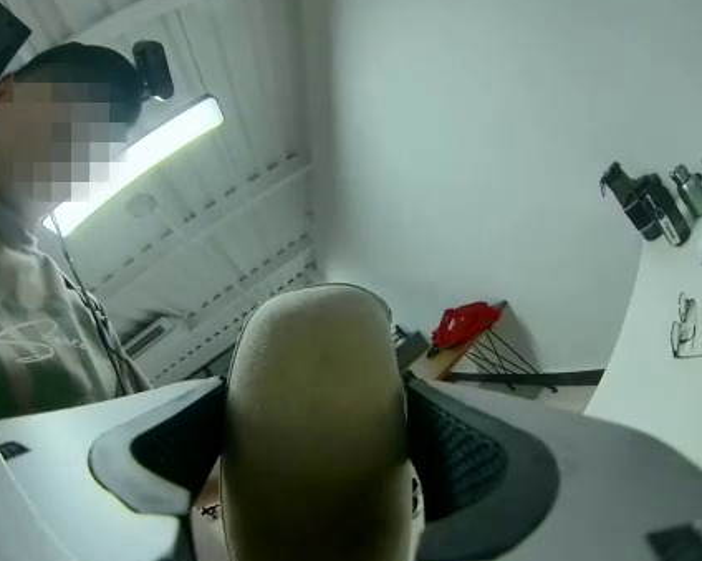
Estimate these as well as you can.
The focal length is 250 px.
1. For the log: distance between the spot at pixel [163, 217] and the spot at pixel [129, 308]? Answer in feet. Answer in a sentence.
A string stretched from the spot at pixel [163, 217] to the spot at pixel [129, 308] would measure 4.6 feet.
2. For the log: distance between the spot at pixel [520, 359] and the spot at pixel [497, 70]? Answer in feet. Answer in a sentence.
A string stretched from the spot at pixel [520, 359] to the spot at pixel [497, 70] would measure 5.7 feet.
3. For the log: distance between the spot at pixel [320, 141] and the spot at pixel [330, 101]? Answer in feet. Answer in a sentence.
A string stretched from the spot at pixel [320, 141] to the spot at pixel [330, 101] would measure 1.6 feet.
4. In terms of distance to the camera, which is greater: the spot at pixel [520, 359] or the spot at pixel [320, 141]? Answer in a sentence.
Between the spot at pixel [520, 359] and the spot at pixel [320, 141], the more distant from the lens is the spot at pixel [320, 141].
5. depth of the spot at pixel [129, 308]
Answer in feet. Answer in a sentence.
From where the picture was taken, the spot at pixel [129, 308] is about 7.3 feet away.
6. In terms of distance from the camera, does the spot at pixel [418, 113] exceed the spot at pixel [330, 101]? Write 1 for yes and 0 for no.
0
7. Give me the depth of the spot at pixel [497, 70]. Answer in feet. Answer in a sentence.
Along the camera's viewing axis, the spot at pixel [497, 70] is 2.3 feet out.
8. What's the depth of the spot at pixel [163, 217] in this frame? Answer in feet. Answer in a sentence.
The spot at pixel [163, 217] has a depth from the camera of 5.6 feet.
